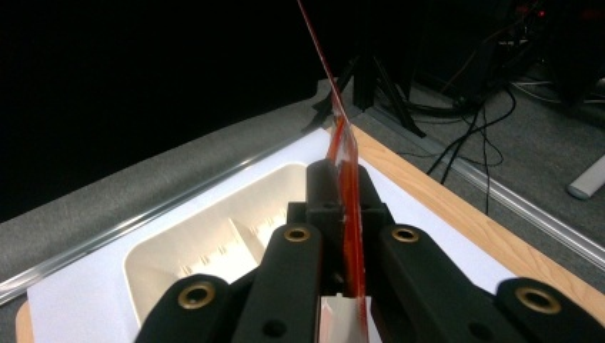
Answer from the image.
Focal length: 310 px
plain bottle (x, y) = Not visible.
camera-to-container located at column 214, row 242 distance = 40.6 centimeters.
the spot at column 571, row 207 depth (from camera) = 112.6 centimeters.
